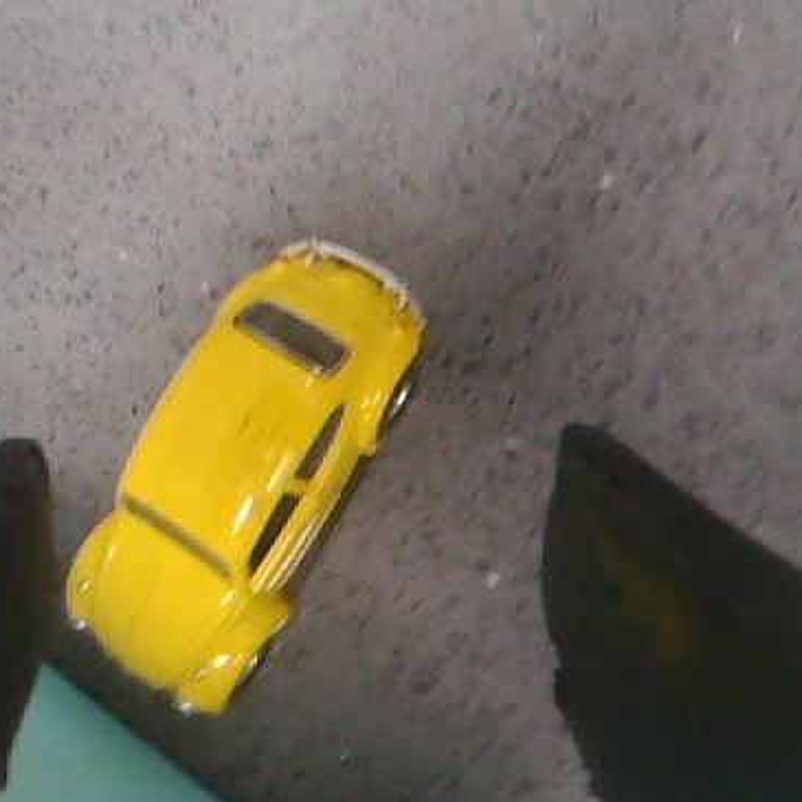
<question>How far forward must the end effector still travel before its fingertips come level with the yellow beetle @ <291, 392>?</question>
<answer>Roughly 107 millimetres.</answer>
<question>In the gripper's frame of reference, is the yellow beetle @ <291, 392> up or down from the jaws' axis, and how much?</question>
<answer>36 millimetres down.</answer>
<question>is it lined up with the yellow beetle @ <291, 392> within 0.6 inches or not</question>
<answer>No.</answer>
